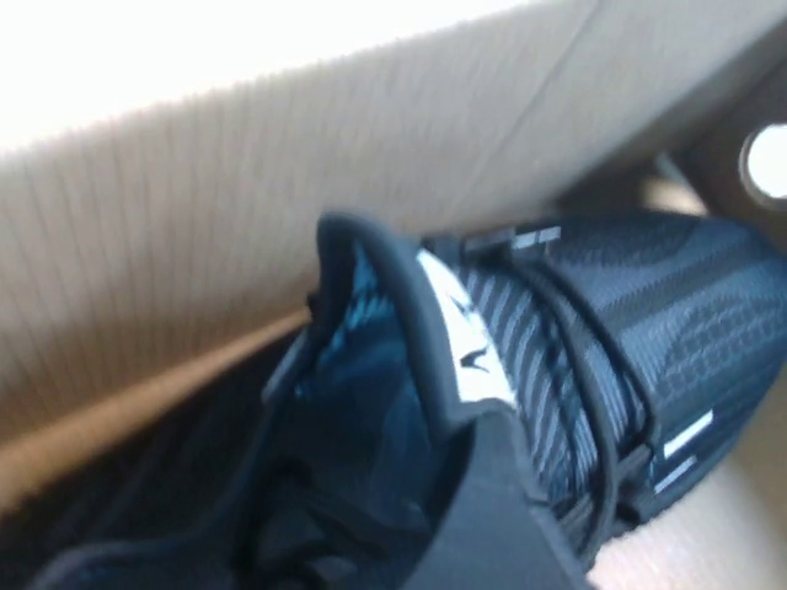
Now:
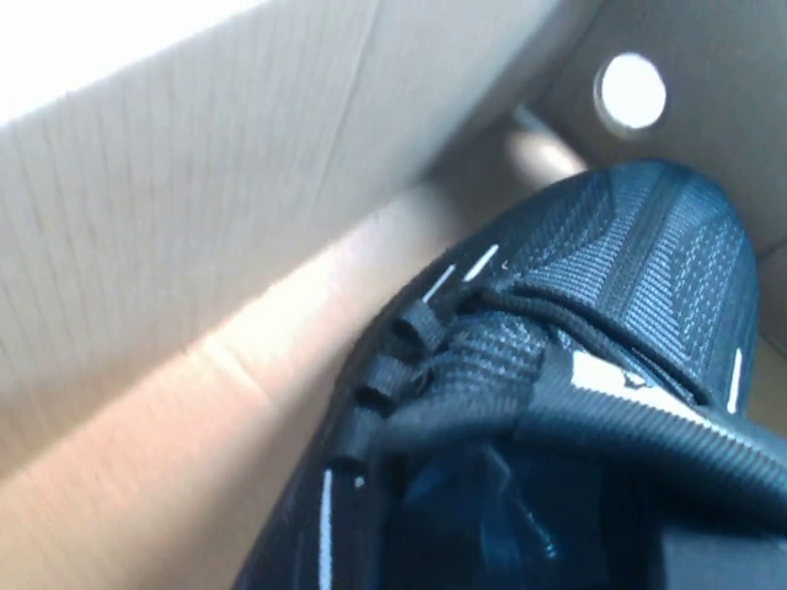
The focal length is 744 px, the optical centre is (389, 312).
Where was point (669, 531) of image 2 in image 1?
on the gripper
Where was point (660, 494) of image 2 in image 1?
on the gripper
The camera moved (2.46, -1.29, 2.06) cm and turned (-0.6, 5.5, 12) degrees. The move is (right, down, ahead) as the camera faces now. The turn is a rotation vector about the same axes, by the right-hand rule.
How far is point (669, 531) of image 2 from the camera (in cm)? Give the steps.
Same point in image 1: it moves with the camera, so can't triangulate
Estimated depth ≈ 7.5 cm
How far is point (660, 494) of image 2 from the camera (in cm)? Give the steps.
Same point in image 1: it moves with the camera, so can't triangulate
Estimated depth ≈ 8.4 cm
